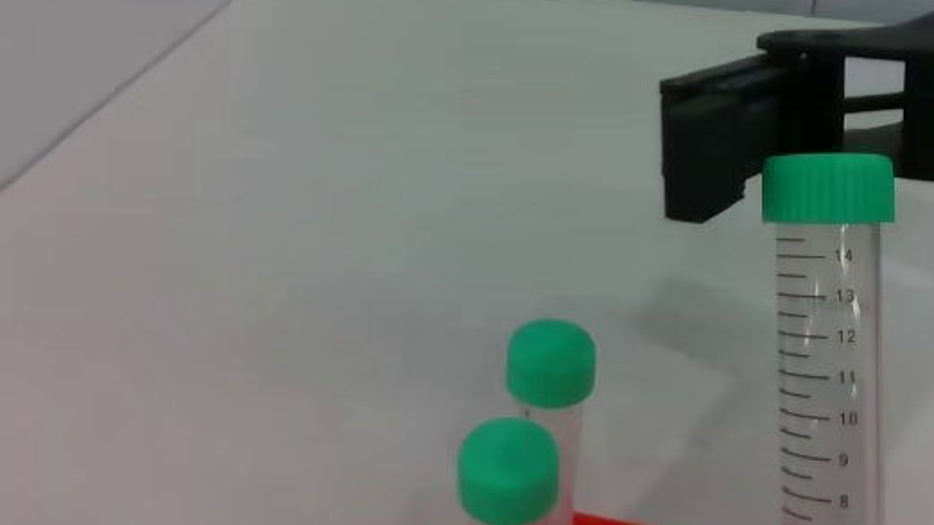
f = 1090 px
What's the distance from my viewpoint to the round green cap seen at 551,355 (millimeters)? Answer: Estimated at 253 millimeters.
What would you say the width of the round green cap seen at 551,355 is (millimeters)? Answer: Maybe 20 millimeters.
